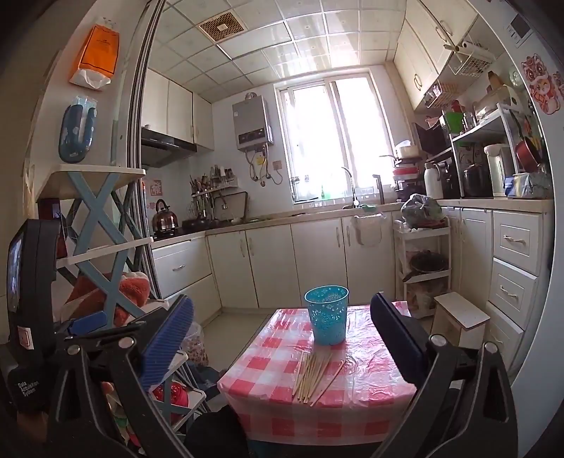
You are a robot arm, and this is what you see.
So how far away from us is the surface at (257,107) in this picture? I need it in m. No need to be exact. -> 1.90 meters
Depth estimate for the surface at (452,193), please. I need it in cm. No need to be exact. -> 120 centimeters
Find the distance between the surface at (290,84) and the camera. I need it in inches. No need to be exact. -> 79 inches
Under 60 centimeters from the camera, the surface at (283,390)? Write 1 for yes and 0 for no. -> 1
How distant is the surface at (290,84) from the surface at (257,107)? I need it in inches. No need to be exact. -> 22 inches
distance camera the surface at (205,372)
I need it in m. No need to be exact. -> 1.03 meters
